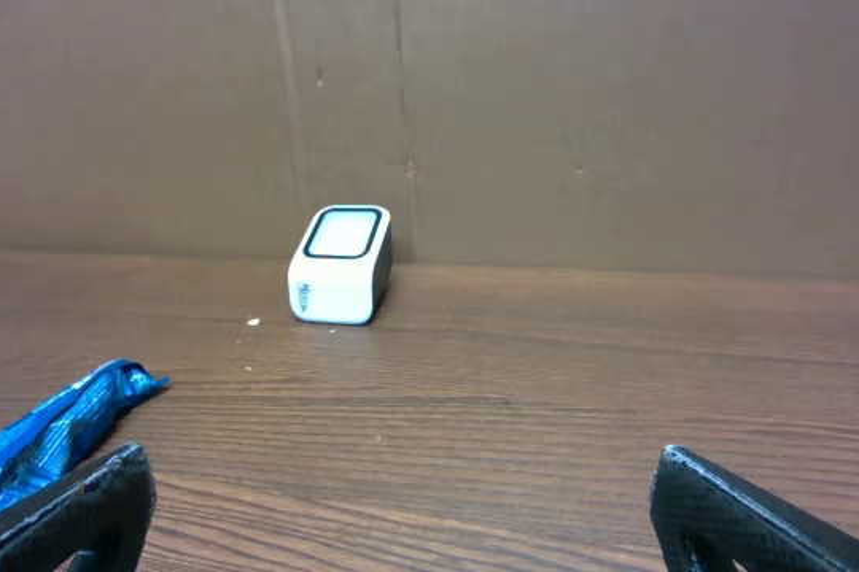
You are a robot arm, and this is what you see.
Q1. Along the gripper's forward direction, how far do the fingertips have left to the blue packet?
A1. Something like 19.3 centimetres.

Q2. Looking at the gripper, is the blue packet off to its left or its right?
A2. left

